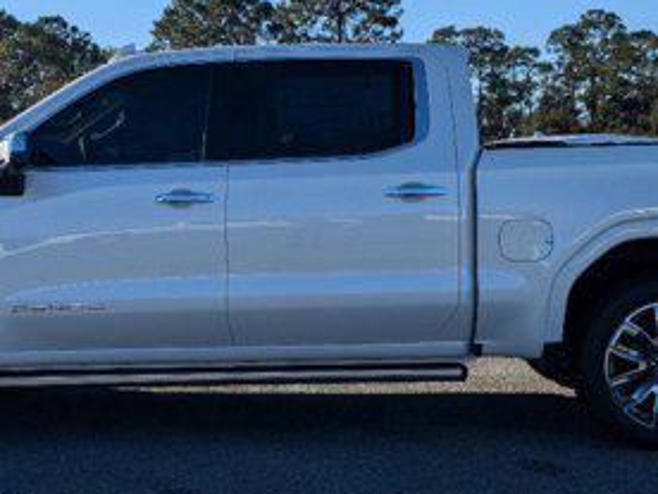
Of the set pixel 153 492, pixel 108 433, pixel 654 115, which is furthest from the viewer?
pixel 654 115

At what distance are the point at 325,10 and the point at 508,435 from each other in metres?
58.7

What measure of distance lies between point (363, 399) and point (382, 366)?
1461 millimetres

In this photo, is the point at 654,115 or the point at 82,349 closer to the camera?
the point at 82,349

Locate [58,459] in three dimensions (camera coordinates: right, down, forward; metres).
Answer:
(-1.38, 1.08, 6.03)

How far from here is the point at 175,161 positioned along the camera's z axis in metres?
6.18

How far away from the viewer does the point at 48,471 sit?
5.80m

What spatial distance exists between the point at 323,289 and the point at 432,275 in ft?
1.83

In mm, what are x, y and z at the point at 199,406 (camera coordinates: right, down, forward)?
(-801, 983, 7345)

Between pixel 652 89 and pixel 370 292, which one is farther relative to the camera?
pixel 652 89

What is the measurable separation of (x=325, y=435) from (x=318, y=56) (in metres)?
2.04

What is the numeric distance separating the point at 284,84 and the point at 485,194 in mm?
1188

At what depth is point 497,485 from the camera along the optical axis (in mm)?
5512

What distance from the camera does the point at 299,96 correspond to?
6.28 meters

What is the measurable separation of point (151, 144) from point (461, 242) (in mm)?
1674

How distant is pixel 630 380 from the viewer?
20.2 feet

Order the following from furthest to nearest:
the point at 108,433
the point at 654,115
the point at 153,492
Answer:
the point at 654,115, the point at 108,433, the point at 153,492

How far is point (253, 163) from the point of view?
6.15 metres

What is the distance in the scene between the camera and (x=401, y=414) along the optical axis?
711cm

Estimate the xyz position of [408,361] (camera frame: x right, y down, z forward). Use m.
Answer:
(0.41, 0.59, 6.19)

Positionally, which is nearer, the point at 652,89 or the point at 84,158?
the point at 84,158

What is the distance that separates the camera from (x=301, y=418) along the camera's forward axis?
6.96m

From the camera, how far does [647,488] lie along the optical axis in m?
5.50
